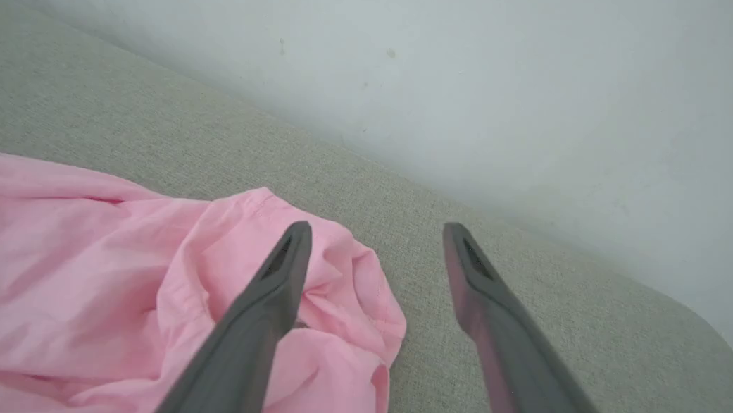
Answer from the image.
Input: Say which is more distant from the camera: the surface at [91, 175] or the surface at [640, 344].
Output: the surface at [640, 344]
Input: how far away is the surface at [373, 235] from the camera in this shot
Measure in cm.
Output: 27.4 cm
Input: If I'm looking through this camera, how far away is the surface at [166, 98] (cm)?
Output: 31.9 cm
